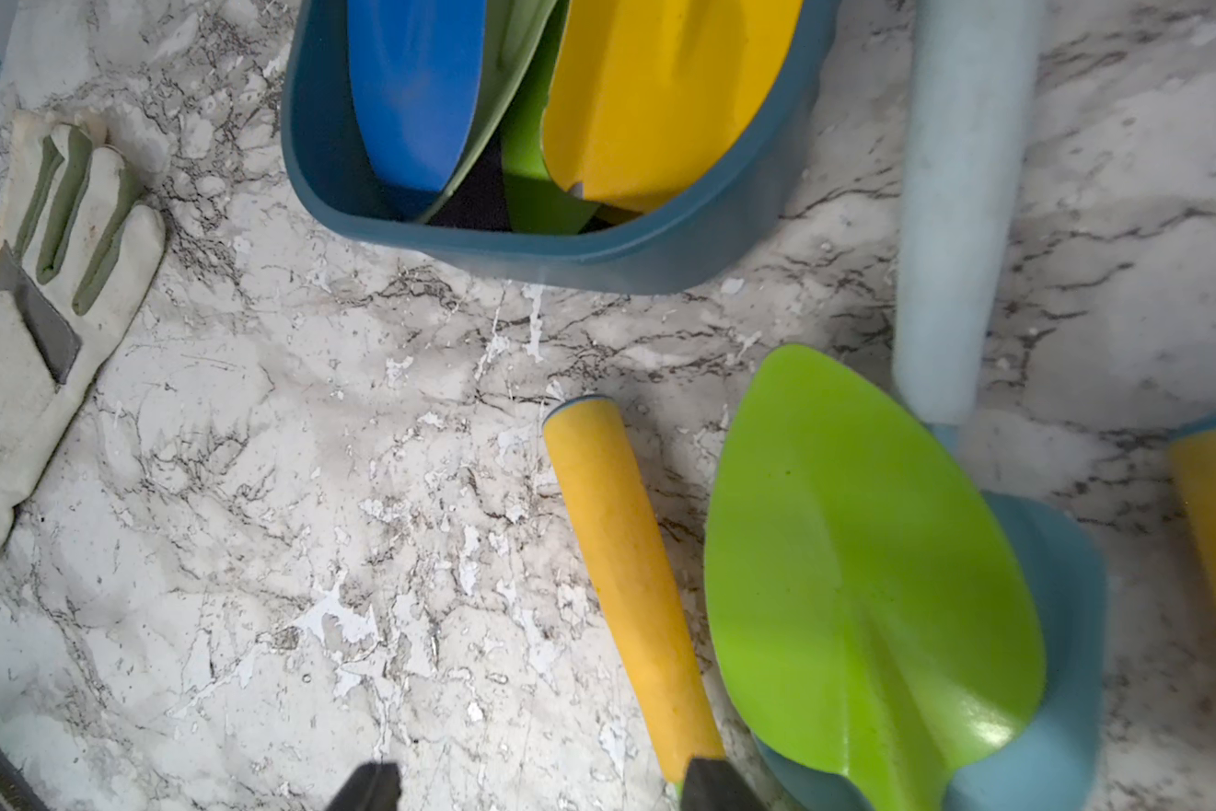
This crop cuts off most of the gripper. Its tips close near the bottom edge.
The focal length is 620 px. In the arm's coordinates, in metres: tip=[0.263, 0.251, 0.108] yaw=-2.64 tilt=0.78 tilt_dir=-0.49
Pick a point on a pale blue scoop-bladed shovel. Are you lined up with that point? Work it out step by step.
Pale blue scoop-bladed shovel: pixel (969, 163)
Where the gripper would land, going straight down: (665, 706)
Gap right in the picture ≈ 0.075 m
Gap up in the picture ≈ 0.115 m
Picture right, in the arm's axes = (cos(yaw), sin(yaw)) = (cos(-2.64), sin(-2.64)) = (-0.877, -0.481)
Picture up, in the arm's axes = (-sin(yaw), cos(yaw)) = (0.481, -0.877)
Move = gap right * picture right + gap up * picture up = 0.075 * (-0.877, -0.481) + 0.115 * (0.481, -0.877) = (-0.010, -0.137) m
Goal = tip + move = (0.263, 0.251) + (-0.010, -0.137) = (0.253, 0.114) m
Length of the move = sqrt((-0.010)^2 + (-0.137)^2) = 0.137 m
Lined up (within 0.02 m)? 0.137 >= 0.02, so no
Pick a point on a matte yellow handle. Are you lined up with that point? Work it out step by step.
Matte yellow handle: pixel (631, 573)
Where the gripper would land, going straight down: (665, 706)
Gap right in the picture ≈ -0.009 m
Gap up in the picture ≈ 0.031 m
Picture right, in the arm's axes = (cos(yaw), sin(yaw)) = (cos(-2.64), sin(-2.64)) = (-0.877, -0.481)
Picture up, in the arm's axes = (-sin(yaw), cos(yaw)) = (0.481, -0.877)
Move = gap right * picture right + gap up * picture up = -0.009 * (-0.877, -0.481) + 0.031 * (0.481, -0.877) = (0.023, -0.023) m
Goal = tip + move = (0.263, 0.251) + (0.023, -0.023) = (0.286, 0.228) m
Length of the move = sqrt(0.023^2 + (-0.023)^2) = 0.033 m
Lined up (within 0.02 m)? 0.033 >= 0.02, so no
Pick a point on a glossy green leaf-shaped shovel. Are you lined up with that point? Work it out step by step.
Glossy green leaf-shaped shovel: pixel (869, 592)
Where the gripper would land, going straight down: (665, 706)
Gap right in the picture ≈ 0.049 m
Gap up in the picture ≈ 0.028 m
Picture right, in the arm's axes = (cos(yaw), sin(yaw)) = (cos(-2.64), sin(-2.64)) = (-0.877, -0.481)
Picture up, in the arm's axes = (-sin(yaw), cos(yaw)) = (0.481, -0.877)
Move = gap right * picture right + gap up * picture up = 0.049 * (-0.877, -0.481) + 0.028 * (0.481, -0.877) = (-0.030, -0.048) m
Goal = tip + move = (0.263, 0.251) + (-0.030, -0.048) = (0.233, 0.203) m
Length of the move = sqrt((-0.030)^2 + (-0.048)^2) = 0.057 m
Lined up (within 0.02 m)? 0.057 >= 0.02, so no
